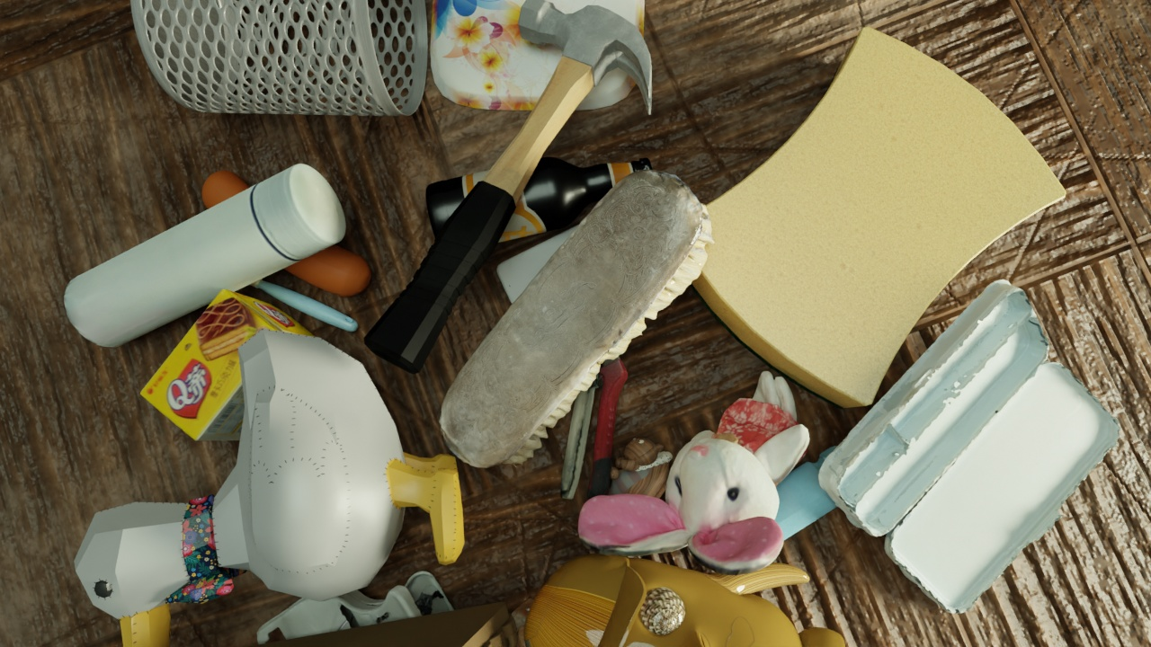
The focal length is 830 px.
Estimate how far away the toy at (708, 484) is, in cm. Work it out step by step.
Edges: (584, 542), (791, 391)
Physical span across the line of sight ≈ 18.5 cm
Span in the image = √((791 − 584)² + (542 − 391)²) = 256 px
Distance = focal length × physical span / span in the image = 830 × 18.5 / 256 = 60.0 cm
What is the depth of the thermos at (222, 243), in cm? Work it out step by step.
Edges: (73, 326), (337, 195)
Physical span across the line of sight ≈ 23.3 cm
Span in the image = √((337 − 73)² + (326 − 195)²) = 295 px
Distance = focal length × physical span / span in the image = 830 × 23.3 / 295 = 65.6 cm
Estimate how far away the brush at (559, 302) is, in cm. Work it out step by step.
Edges: (692, 191), (451, 452)
Physical span across the line of sight ≈ 26.7 cm
Span in the image = √((692 − 451)² + (452 − 191)²) = 355 px
Distance = focal length × physical span / span in the image = 830 × 26.7 / 355 = 62.4 cm
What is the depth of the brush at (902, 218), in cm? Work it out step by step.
Edges: (981, 93), (745, 345)
Physical span across the line of sight ≈ 27.1 cm
Span in the image = √((981 − 745)² + (345 − 93)²) = 345 px
Distance = focal length × physical span / span in the image = 830 × 27.1 / 345 = 65.2 cm
